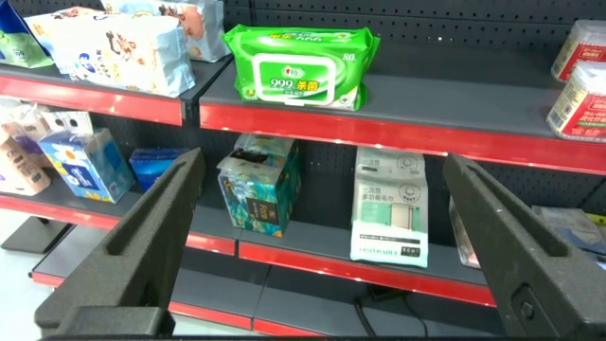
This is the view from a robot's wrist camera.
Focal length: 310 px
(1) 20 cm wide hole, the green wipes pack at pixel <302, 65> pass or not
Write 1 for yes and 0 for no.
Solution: 1
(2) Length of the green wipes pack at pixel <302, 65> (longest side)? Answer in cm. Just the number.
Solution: 17.9
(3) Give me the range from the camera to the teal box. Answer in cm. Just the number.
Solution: 63.2
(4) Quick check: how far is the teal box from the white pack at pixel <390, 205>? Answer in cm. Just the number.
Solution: 30.0
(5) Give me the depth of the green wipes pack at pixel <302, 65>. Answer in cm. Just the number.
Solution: 41.5
